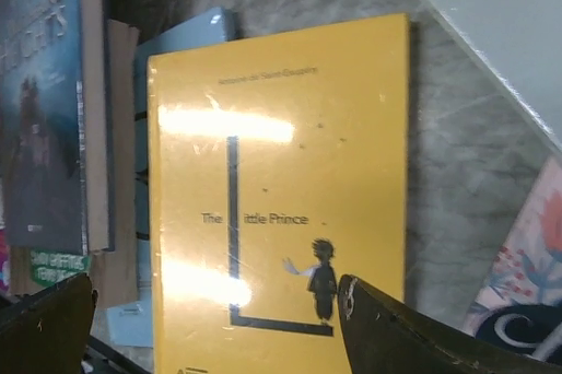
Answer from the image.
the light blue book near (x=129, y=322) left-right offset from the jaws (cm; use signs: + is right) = -7.2
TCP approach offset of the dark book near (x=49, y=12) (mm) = 198
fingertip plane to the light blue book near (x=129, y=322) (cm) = 7.6
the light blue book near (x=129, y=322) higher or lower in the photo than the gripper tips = lower
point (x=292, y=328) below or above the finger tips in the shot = below
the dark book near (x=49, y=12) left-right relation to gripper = left
